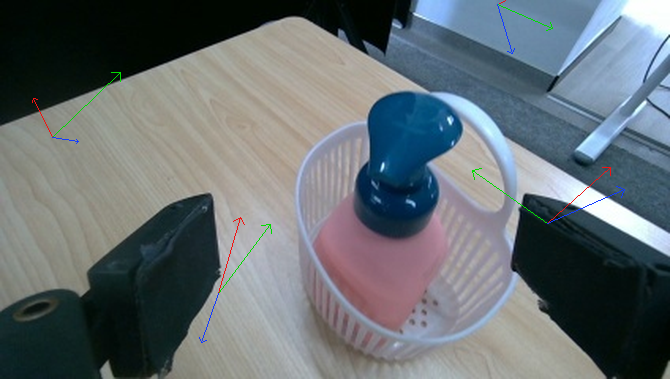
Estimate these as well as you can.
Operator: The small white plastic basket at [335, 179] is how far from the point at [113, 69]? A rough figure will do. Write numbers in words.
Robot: One hundred seventeen centimetres
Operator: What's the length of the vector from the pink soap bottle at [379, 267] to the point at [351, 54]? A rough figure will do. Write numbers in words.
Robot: Thirty-seven centimetres
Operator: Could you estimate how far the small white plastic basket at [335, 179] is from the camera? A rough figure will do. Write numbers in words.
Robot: Twenty-four centimetres
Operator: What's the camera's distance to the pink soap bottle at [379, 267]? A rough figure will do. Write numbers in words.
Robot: Sixteen centimetres
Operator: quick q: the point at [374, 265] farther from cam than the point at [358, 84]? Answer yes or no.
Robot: No
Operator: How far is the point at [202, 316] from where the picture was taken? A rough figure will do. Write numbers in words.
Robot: Twenty-four centimetres
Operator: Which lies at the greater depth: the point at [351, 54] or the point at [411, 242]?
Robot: The point at [351, 54]
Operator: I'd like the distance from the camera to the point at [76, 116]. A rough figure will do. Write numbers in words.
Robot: Thirty-seven centimetres
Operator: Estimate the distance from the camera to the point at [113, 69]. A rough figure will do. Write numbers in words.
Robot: One hundred nine centimetres
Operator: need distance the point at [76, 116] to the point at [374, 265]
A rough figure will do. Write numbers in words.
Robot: Thirty-eight centimetres
